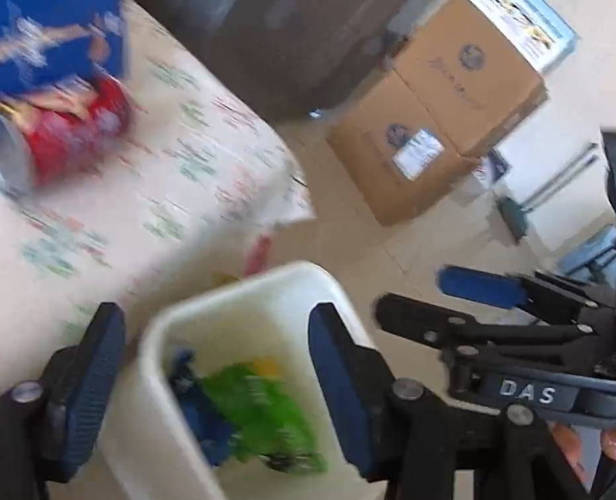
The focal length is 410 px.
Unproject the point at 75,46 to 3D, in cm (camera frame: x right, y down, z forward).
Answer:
(-14.7, -13.3, 21.0)

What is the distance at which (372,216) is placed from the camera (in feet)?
3.722

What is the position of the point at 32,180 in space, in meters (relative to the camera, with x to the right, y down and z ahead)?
(-0.141, -0.034, 0.174)

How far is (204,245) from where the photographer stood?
0.929 ft

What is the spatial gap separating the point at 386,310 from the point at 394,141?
957mm

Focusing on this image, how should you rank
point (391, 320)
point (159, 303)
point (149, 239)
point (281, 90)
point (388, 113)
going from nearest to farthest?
point (391, 320), point (149, 239), point (159, 303), point (281, 90), point (388, 113)

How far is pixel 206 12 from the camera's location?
481 mm

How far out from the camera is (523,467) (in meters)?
0.063

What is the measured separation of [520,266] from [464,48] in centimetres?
151.9

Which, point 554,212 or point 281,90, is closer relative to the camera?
point 281,90

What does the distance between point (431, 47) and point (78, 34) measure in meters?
0.978

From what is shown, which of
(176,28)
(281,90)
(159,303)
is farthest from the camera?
(281,90)

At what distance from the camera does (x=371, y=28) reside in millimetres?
899

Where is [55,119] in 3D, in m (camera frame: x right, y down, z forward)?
(-0.130, -0.068, 0.176)

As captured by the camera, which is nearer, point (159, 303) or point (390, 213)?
point (159, 303)

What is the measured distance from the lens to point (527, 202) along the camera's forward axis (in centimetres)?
249.0

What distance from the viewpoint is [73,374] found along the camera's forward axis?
7.6 centimetres

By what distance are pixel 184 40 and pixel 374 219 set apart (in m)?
0.754

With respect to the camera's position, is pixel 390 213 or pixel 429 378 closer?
pixel 429 378

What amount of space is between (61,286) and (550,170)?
9.279 feet

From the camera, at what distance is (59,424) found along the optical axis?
63 mm

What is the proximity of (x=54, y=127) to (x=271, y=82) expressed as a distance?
2.171 feet

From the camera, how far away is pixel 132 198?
0.797 feet
